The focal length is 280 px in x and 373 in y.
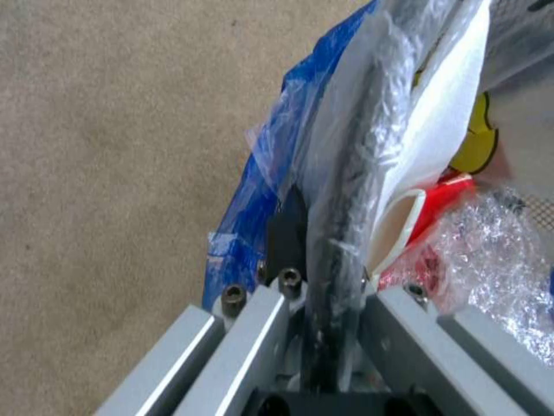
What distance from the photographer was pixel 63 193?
0.324 meters

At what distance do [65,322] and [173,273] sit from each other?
0.383 ft

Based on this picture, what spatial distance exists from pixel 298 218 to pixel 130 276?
0.289m

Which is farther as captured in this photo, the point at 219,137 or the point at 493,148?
the point at 219,137

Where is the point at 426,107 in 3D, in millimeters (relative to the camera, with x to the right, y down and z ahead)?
(52, -26, 97)

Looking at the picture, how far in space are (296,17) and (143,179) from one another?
335 mm

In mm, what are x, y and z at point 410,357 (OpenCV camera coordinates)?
(35, 30, 73)

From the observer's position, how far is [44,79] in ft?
1.107

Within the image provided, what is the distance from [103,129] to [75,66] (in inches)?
2.76

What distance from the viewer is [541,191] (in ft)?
0.600

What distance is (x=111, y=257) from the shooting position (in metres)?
0.331

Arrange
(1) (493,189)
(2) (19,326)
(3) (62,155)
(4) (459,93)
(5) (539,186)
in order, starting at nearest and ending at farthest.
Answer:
(4) (459,93) → (5) (539,186) → (1) (493,189) → (2) (19,326) → (3) (62,155)

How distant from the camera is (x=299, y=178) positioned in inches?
5.14

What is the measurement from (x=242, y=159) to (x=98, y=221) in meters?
0.191

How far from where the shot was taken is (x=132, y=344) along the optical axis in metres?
0.324

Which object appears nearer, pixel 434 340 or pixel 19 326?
pixel 434 340

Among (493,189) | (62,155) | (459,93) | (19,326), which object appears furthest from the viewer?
(62,155)

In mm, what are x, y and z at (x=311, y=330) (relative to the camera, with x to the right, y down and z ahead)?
(11, 30, 91)

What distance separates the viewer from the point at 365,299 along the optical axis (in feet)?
0.306

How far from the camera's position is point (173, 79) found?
39.6 centimetres

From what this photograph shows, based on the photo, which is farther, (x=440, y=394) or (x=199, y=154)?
(x=199, y=154)

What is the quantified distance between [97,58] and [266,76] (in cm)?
23.5

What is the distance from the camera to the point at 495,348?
68 mm
